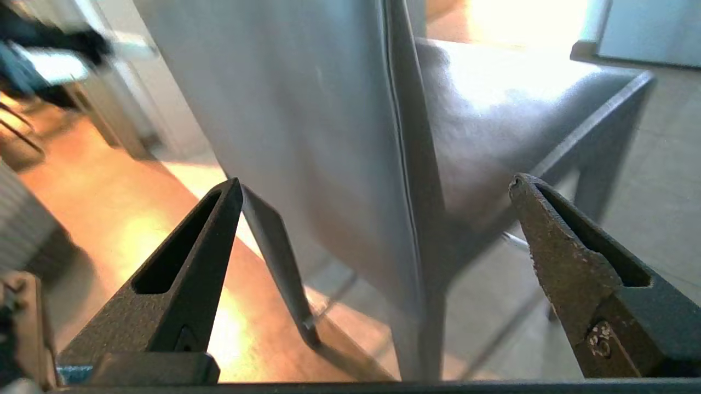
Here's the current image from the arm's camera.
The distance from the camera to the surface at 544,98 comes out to 0.396 m.
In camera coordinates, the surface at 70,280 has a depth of 1.128 m.
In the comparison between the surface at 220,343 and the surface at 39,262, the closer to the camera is the surface at 220,343.
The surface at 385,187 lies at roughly 0.201 m from the camera.
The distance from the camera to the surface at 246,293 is 0.959 m.
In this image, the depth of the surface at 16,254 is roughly 1.067 m.
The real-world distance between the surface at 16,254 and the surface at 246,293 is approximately 0.752 m.
